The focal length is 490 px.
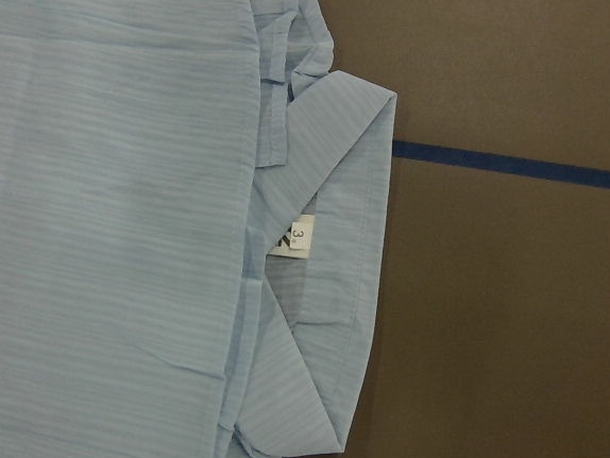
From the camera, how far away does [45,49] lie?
30.0cm

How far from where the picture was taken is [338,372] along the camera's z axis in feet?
0.887

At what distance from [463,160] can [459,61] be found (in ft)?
0.194

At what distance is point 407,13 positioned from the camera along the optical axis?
290mm

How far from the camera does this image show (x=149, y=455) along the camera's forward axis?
271mm

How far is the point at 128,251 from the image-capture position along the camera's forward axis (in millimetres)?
285

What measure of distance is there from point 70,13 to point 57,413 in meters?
0.241

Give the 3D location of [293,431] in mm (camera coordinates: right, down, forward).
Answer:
(-6, 108, 263)

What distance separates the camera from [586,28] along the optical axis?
0.285 meters

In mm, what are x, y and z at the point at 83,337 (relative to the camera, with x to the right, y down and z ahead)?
(-127, 62, 282)

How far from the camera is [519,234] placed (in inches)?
10.80

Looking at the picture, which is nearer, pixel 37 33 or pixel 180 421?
pixel 180 421

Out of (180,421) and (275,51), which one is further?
(275,51)

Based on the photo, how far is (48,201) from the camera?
0.291 meters

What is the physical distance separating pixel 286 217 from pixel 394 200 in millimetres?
63

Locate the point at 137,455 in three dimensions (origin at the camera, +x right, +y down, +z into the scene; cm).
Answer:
(-9.3, 12.6, 27.2)

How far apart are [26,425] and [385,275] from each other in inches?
8.70

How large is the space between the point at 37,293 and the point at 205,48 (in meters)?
0.176

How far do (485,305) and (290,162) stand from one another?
135 mm

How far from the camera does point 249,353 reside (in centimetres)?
27.2

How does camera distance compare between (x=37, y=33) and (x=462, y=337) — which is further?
(x=37, y=33)
